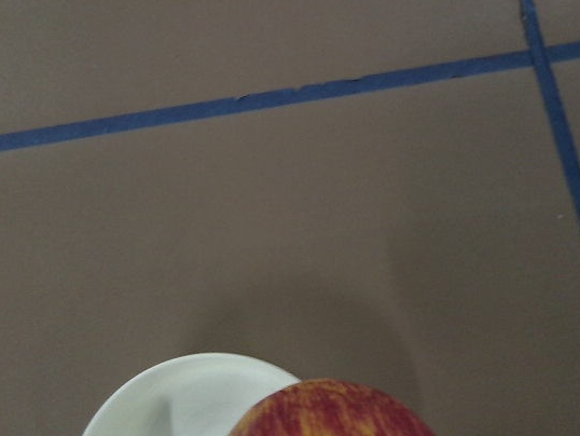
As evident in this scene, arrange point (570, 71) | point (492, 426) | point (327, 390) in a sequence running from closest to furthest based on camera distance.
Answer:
point (327, 390)
point (492, 426)
point (570, 71)

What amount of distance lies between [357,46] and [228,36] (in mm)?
73

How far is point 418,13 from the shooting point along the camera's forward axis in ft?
0.91

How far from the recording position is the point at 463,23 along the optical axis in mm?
275

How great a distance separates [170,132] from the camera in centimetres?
27.5

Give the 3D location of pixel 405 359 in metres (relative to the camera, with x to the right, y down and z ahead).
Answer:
(0.058, 0.071, 0.253)

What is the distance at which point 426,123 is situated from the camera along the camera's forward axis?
26.8cm

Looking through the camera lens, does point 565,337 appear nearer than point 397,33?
Yes

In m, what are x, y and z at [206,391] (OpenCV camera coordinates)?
(-0.040, 0.083, 0.242)

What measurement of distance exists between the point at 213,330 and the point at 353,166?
113 millimetres

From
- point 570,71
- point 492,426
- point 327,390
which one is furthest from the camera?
point 570,71

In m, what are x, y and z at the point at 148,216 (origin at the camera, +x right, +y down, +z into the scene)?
(-0.076, -0.001, 0.270)

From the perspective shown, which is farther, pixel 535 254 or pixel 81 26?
pixel 81 26

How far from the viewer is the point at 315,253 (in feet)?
0.86

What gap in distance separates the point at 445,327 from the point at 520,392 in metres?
0.05

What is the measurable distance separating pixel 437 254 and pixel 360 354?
2.55 inches

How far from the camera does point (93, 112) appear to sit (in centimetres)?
27.8

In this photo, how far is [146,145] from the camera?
27.5cm

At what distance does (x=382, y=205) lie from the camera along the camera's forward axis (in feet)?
0.87

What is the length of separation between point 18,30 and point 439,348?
11.46 inches

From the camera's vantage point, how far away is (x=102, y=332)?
0.26 meters

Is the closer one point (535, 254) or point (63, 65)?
point (535, 254)

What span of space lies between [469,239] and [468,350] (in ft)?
0.18
